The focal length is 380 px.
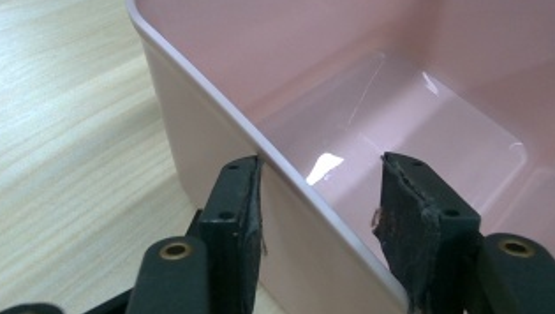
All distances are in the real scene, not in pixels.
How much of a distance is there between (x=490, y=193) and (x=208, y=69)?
0.193 m

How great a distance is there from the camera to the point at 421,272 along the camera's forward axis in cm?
7.4

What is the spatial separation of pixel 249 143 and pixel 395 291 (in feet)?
0.163

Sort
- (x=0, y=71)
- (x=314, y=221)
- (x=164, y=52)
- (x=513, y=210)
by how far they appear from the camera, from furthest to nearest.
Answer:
(x=0, y=71) → (x=513, y=210) → (x=164, y=52) → (x=314, y=221)

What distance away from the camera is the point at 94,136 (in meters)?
0.245

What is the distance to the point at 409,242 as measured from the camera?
81 mm

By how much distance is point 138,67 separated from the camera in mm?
281

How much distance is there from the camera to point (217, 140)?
0.410 feet

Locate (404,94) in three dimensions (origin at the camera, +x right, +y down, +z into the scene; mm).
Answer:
(94, -46, 281)

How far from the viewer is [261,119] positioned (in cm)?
25.8

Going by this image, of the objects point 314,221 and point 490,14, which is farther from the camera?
point 490,14

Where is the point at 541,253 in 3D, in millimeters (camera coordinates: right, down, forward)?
(45, 16, 63)

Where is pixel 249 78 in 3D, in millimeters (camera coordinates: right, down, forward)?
(-17, -47, 232)

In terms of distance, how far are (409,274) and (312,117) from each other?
19.1cm

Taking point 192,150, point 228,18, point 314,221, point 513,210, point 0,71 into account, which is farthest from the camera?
point 0,71

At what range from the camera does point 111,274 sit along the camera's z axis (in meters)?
0.201

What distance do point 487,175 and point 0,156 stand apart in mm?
306

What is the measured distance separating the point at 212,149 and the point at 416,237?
0.271 ft

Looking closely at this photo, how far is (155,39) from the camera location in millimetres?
115

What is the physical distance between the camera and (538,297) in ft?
0.177

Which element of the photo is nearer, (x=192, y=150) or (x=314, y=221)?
(x=314, y=221)

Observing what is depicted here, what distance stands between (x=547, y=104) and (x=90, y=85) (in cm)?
30.5

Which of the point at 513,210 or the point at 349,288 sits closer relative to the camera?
the point at 349,288
